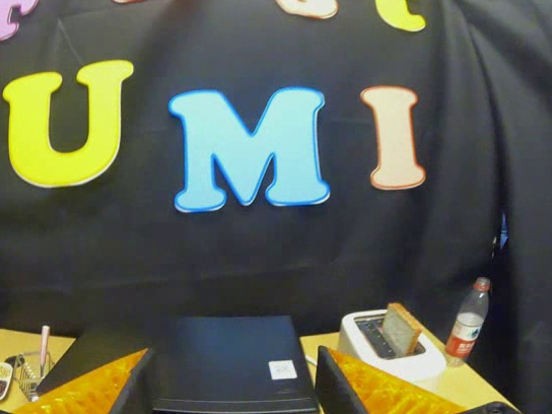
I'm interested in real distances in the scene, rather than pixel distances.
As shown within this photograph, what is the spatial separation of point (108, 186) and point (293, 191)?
1.442 ft

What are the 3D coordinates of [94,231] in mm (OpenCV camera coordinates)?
(-420, 62, 692)

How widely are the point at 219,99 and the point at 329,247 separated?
1.627 feet

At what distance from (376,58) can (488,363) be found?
3.566 ft

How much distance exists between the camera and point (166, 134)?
0.717 m

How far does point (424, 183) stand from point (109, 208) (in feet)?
2.772

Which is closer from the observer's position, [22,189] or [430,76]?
[22,189]

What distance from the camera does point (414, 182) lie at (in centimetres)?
88.5

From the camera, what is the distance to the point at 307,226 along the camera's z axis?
821 millimetres

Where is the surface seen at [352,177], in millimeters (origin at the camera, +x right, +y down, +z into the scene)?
(198, -90, 841)

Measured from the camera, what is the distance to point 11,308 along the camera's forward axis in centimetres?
63.9

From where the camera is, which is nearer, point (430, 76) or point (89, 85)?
point (89, 85)

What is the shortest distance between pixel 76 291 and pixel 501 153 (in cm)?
130.9

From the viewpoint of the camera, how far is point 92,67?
643 millimetres

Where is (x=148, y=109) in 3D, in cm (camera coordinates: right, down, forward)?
(-28.8, -26.6, 70.1)

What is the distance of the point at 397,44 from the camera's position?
85.3 cm

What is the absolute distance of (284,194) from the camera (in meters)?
0.799

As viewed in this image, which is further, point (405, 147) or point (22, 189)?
point (405, 147)

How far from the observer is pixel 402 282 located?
0.913m

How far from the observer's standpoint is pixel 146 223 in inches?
28.52

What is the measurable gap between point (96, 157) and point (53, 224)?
0.702ft
